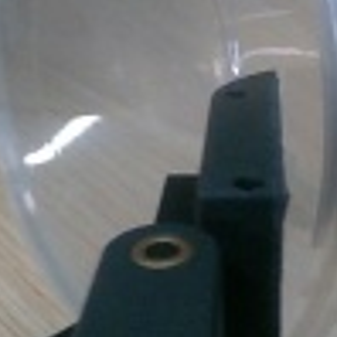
> Estimate the camera's range to the surface at x=168, y=249.
About 75 millimeters.
> Please give distance of the surface at x=158, y=301 from the surface at x=243, y=212.
About 15 millimeters.
> What's the camera's distance to the surface at x=158, y=301?
About 67 millimeters.
> Would the surface at x=246, y=314 be more than 100 millimeters from the camera in this shot? Write 1 for yes and 0 for no.
0
> Check whether the distance from the camera to the surface at x=243, y=212 exceeds 160 millimeters. Write 1 for yes and 0 for no.
0
